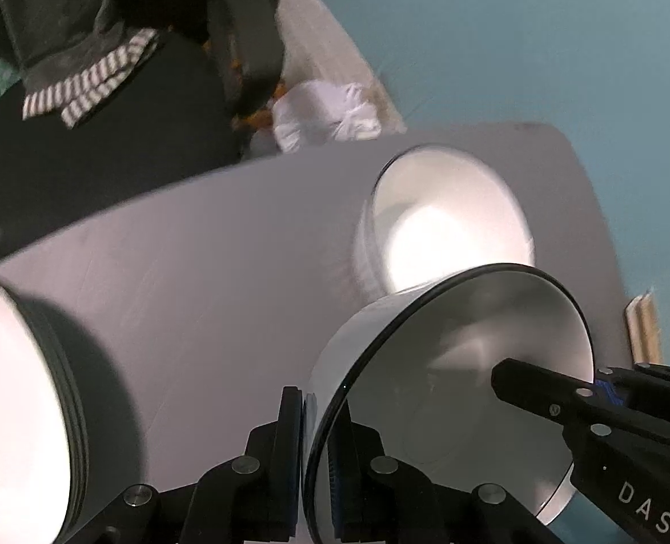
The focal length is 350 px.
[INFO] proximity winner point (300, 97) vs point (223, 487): point (223, 487)
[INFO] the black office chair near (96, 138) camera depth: 15.7 inches
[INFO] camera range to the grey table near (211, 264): 7.8 inches
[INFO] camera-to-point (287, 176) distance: 8.8 inches
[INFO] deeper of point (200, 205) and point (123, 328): point (200, 205)
